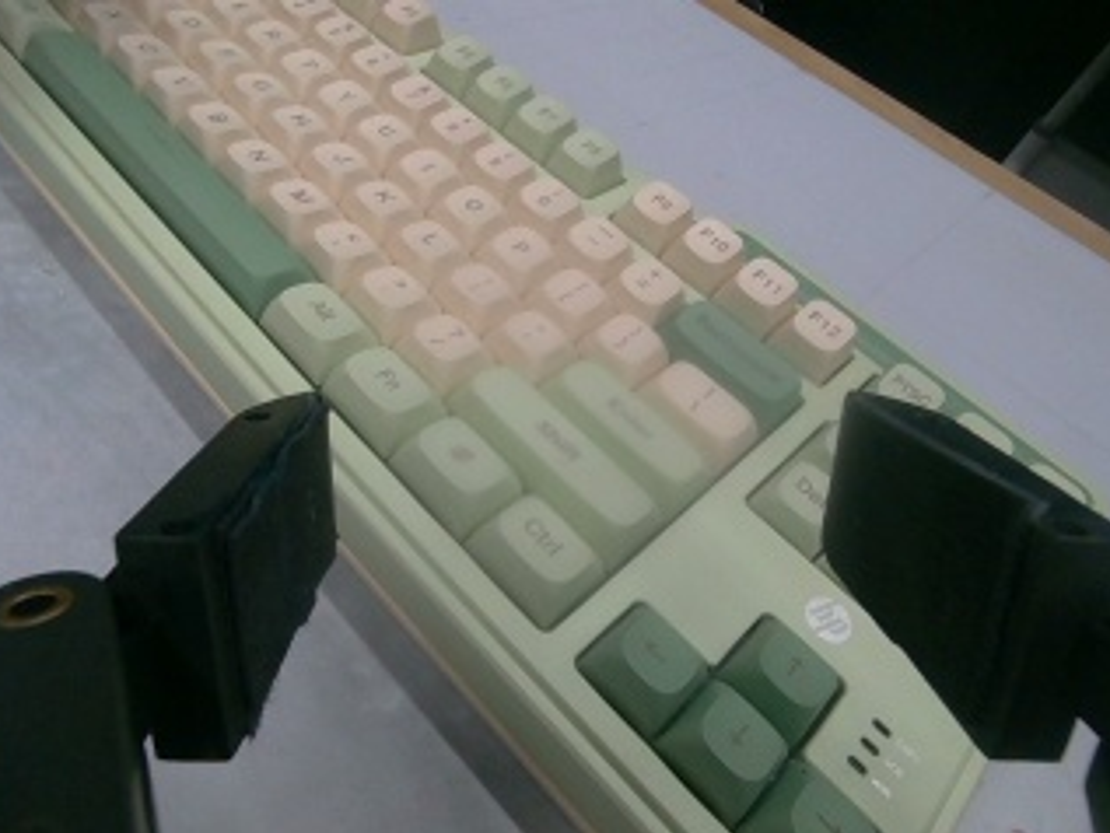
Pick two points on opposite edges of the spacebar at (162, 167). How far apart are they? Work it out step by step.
Real size ≈ 1.8 cm
Endpoints: (138, 191), (188, 142)
Apparent size = √((188 - 138)² + (191 - 142)²) = 70 px
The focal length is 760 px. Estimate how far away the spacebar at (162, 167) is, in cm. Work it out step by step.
Depth = focal length · real size / apparent size = 760 · 1.8 / 70 = 19.5 cm
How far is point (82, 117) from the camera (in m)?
0.20
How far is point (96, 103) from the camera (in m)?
0.20
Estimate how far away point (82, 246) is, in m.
0.20
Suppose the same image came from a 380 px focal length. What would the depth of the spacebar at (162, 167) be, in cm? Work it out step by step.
Depth = focal length · real size / apparent size = 380 · 1.8 / 70 = 9.8 cm
